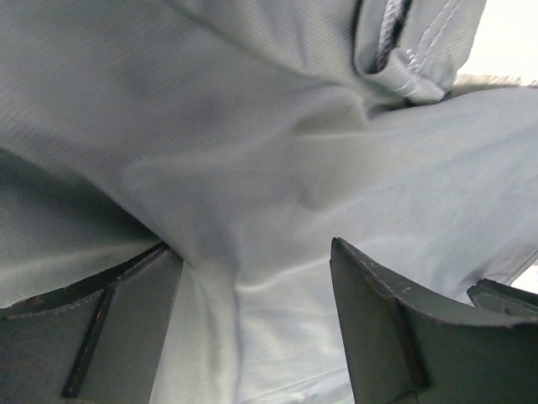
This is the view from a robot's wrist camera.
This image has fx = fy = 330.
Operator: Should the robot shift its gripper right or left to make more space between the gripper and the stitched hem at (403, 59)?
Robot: Left
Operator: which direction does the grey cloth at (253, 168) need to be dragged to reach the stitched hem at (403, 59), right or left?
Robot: Right
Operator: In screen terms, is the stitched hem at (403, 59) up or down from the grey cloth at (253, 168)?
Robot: Up
